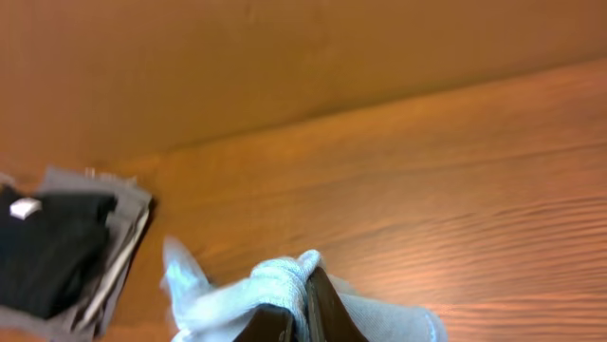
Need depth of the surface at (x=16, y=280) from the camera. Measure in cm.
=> Close to 47.7 cm.
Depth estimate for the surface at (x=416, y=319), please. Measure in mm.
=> Close to 396 mm.
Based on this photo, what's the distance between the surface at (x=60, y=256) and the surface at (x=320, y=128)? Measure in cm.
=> ~50.0 cm
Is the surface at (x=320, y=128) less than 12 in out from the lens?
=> No
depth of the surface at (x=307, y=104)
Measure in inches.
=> The depth is 24.8 in.
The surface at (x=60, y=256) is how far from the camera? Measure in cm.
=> Estimated at 49.0 cm.
